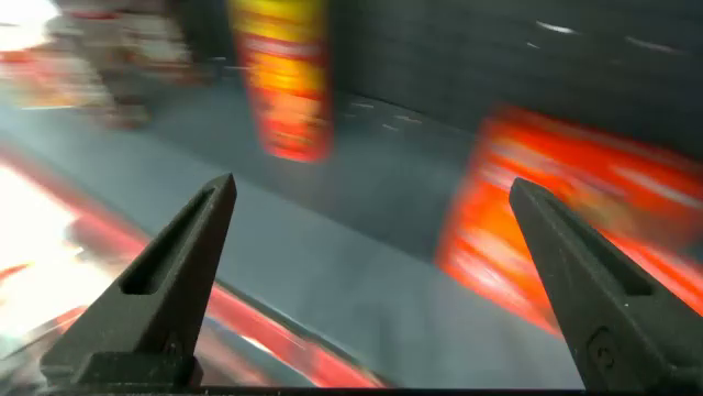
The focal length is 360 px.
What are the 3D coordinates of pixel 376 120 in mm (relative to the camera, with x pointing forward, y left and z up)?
(492, -37, 106)

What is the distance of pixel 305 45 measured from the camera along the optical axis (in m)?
0.36

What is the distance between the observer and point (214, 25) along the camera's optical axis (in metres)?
0.53

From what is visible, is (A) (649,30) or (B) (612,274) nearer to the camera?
(B) (612,274)

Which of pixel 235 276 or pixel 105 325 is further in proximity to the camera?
pixel 235 276

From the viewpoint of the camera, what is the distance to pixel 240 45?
53.3 centimetres

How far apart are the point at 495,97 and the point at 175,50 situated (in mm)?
460

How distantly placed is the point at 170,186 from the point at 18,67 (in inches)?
11.13

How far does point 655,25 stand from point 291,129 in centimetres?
35.1

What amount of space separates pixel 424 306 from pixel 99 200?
1.307 feet

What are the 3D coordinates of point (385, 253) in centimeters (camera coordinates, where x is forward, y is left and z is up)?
(37.6, -3.7, -5.9)

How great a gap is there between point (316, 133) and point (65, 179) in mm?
331

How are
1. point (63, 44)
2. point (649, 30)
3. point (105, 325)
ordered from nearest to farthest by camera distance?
point (105, 325)
point (649, 30)
point (63, 44)

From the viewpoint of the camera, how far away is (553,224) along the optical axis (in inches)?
3.79

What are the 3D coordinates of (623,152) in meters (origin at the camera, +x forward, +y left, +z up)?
(0.329, -0.255, 0.042)

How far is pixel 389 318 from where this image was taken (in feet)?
1.09

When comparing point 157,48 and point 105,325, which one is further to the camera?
point 157,48

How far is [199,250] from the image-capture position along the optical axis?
0.09 m

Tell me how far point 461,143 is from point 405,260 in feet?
0.59

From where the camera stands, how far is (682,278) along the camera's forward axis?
0.26 metres

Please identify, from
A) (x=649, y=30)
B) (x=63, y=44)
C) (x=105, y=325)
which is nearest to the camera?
(x=105, y=325)

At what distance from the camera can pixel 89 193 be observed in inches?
17.35

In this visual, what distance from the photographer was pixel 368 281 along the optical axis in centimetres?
35.9
